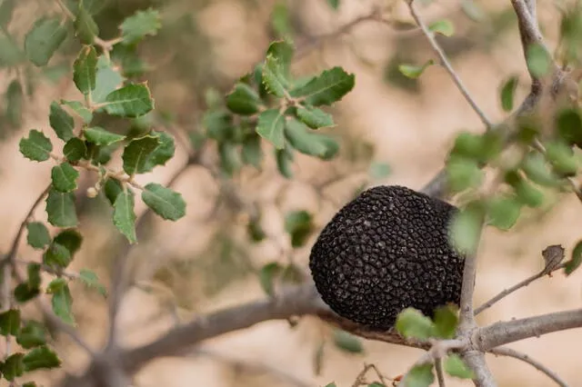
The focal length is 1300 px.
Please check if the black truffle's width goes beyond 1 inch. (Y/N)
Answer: Y
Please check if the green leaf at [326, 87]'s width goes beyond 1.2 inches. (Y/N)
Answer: N
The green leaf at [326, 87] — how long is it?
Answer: around 1.2 inches
